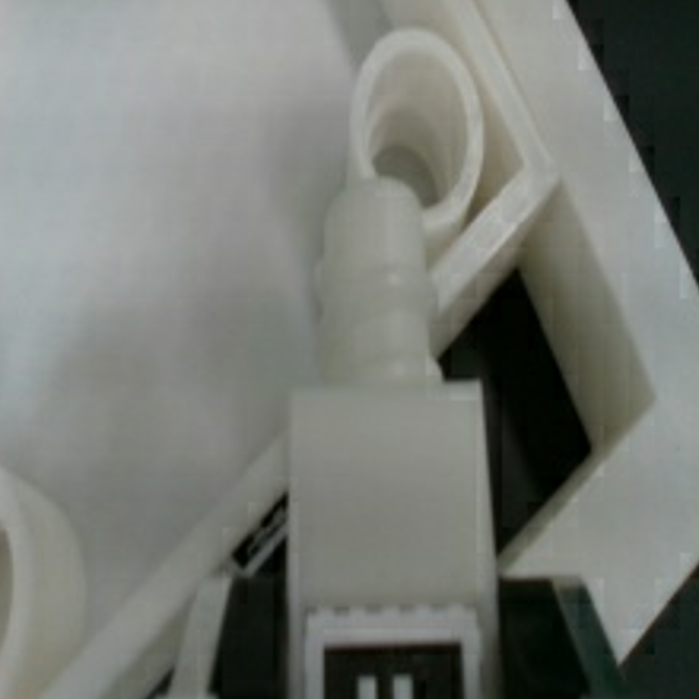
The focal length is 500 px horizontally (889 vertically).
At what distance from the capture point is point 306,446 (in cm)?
7.4

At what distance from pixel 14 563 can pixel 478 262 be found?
4.05 inches

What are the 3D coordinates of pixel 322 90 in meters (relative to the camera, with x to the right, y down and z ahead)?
(-0.008, -0.044, 0.153)

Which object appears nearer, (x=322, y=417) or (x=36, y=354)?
(x=322, y=417)

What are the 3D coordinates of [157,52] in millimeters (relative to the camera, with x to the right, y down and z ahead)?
(-58, -50, 152)

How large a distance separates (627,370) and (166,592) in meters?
0.108

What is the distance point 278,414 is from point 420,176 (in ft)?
0.187

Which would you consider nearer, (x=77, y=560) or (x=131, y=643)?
(x=131, y=643)

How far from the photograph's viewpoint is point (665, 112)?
16.1 cm

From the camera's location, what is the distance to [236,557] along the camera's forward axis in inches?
4.22

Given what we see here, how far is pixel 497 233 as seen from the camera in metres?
0.118

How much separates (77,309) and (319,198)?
6.8cm

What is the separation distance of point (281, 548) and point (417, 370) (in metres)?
0.060

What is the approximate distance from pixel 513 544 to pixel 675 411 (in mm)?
40

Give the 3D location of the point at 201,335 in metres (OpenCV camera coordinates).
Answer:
(-0.040, -0.002, 0.137)

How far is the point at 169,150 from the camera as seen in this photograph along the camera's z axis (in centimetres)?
14.7

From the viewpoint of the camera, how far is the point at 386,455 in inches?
2.90

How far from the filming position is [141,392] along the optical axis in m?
0.133

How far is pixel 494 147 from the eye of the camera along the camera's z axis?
12.9 cm

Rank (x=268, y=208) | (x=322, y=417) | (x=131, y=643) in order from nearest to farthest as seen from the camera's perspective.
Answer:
(x=322, y=417)
(x=131, y=643)
(x=268, y=208)

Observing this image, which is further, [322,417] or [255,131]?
[255,131]

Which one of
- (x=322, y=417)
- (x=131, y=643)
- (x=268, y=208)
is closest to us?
(x=322, y=417)

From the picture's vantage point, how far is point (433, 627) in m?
0.071
